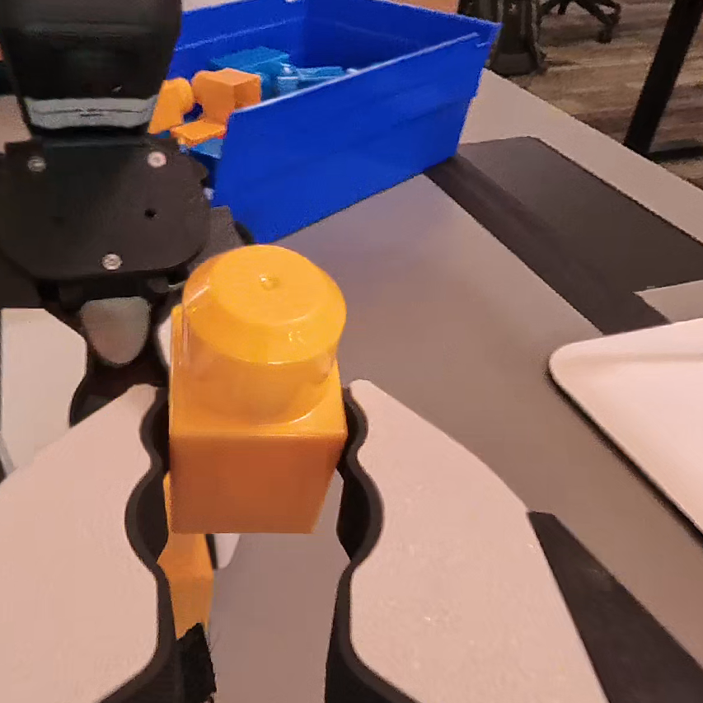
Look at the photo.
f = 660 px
### I'd like the distance from the camera to the point at x=381, y=165.
21.5 inches

### What's the depth of the point at x=624, y=549 in this frame?
11.6 inches

### Compared with the point at x=222, y=424, is the point at x=690, y=200 closer to the camera? (yes/no)
no

### If you measured straight from the point at x=222, y=424 to the point at x=207, y=253 with a ruler, what would you get?
5.3 inches

### Where along the depth axis is the point at x=150, y=597, counting from the camera?
2.9 inches

### What's the distance to the point at x=623, y=473 from the camera position?
13.1 inches

